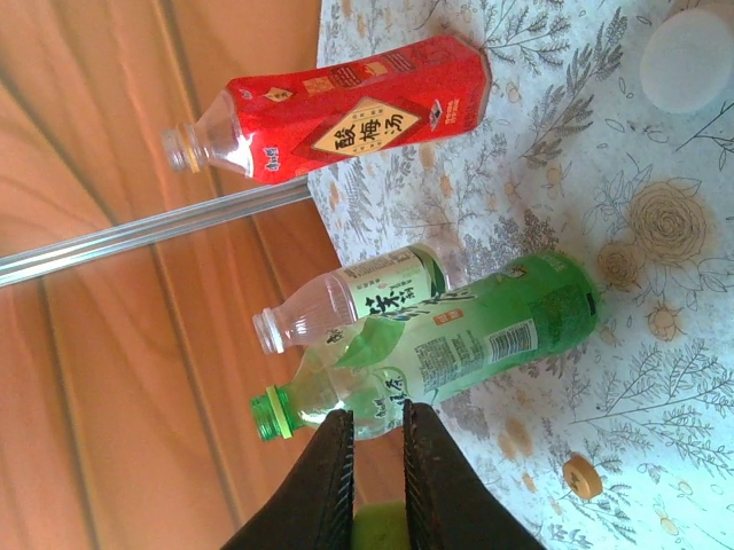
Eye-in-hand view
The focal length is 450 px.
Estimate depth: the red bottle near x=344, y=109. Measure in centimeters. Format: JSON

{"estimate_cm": 27.4}

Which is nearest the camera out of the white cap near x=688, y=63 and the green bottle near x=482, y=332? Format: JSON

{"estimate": "white cap"}

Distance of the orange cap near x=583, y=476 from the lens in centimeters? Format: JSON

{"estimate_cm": 33.8}

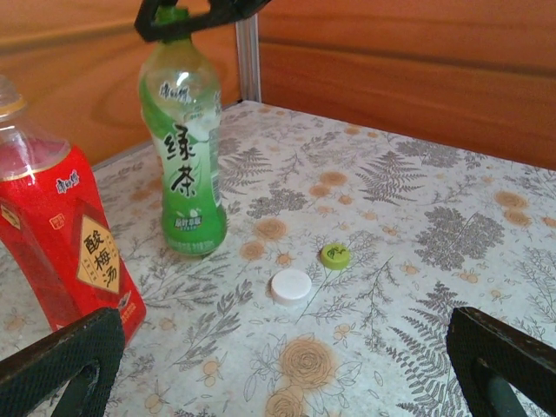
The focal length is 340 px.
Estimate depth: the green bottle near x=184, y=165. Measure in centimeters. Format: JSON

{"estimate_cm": 29.5}

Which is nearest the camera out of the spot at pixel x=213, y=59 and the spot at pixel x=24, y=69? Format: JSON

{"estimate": "spot at pixel x=24, y=69"}

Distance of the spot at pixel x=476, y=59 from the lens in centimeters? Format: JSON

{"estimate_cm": 53.9}

